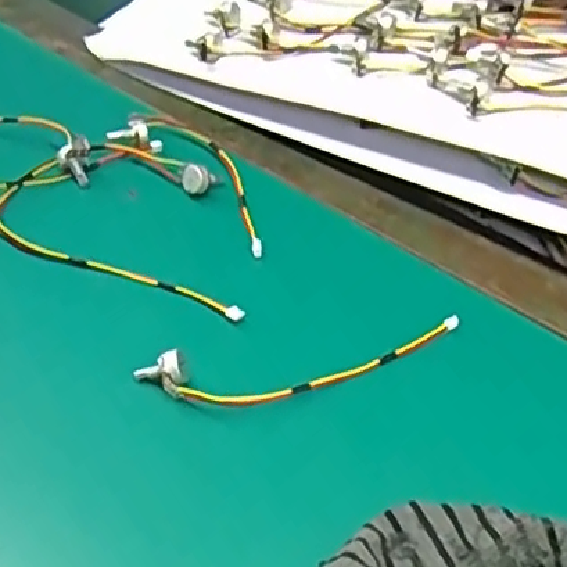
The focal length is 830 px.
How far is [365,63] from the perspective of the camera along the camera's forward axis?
0.504m

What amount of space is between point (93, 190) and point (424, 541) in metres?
0.281

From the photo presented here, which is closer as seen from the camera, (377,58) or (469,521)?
(469,521)

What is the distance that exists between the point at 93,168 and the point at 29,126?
47 mm

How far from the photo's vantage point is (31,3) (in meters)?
0.635

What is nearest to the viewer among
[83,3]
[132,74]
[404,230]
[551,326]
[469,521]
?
[469,521]

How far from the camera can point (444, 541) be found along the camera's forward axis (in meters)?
0.331

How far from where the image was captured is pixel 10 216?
1.534 feet

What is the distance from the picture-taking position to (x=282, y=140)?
53.0cm

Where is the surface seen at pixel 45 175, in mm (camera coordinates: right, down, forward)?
(-141, -64, 491)

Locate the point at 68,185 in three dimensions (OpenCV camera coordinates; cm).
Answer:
(-12.6, -5.8, 48.9)

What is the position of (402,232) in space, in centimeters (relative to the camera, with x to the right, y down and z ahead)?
(6.9, -3.0, 48.3)

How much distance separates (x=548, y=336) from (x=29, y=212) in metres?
0.293

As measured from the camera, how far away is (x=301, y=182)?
50.9 centimetres

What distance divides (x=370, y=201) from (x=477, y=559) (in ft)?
0.770

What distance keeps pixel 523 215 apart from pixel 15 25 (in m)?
0.411

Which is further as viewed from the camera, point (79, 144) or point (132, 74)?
point (132, 74)

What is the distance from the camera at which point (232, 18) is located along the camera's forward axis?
0.549m

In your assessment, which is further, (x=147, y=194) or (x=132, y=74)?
(x=132, y=74)

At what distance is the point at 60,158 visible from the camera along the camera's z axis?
0.489 meters

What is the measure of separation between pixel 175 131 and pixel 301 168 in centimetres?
8.3

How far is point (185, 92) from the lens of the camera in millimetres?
557

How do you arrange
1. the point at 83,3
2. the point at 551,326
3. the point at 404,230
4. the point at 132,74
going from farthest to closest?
the point at 83,3
the point at 132,74
the point at 404,230
the point at 551,326
